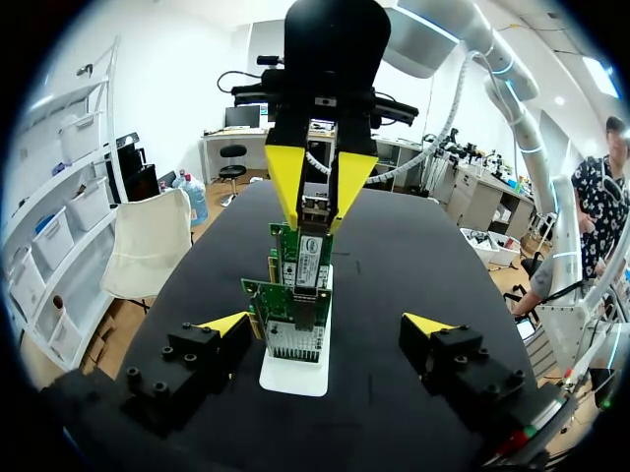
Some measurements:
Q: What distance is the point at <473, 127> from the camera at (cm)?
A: ~219.1 centimeters
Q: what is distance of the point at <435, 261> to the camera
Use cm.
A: ~41.6 centimeters
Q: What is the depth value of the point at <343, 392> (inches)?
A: ~7.7 inches
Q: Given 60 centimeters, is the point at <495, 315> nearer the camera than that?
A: Yep
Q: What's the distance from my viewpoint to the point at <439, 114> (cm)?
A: ~224.6 centimeters
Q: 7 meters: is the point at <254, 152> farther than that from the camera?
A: Nope
